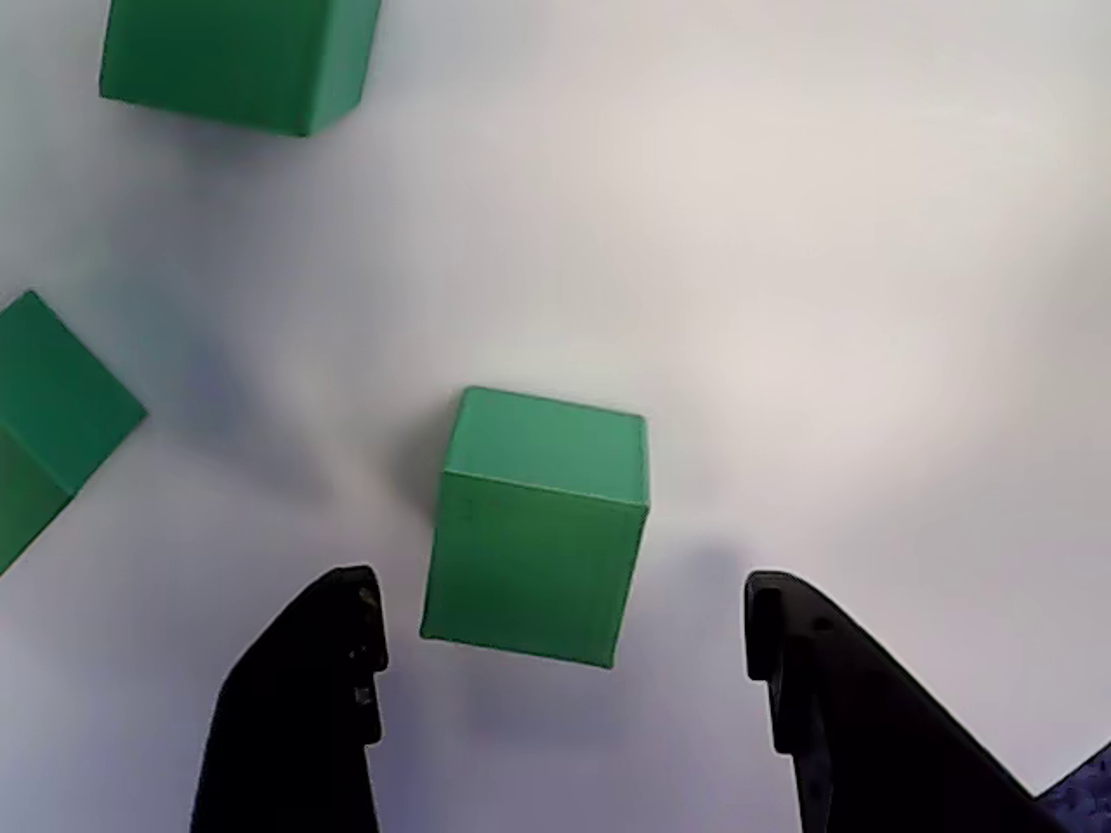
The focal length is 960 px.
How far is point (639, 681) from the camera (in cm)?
13.5
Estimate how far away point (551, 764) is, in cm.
14.3
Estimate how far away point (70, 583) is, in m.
0.136
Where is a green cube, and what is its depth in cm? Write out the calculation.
Position in the image: (542, 512)
Edges: (438, 510), (637, 543)
Apparent span = √((637 − 438)² + (543 − 510)²) = 202 px
True span ≈ 2.0 cm
Depth = focal length × true span / apparent span = 960 × 2.0 / 202 = 9.5 cm
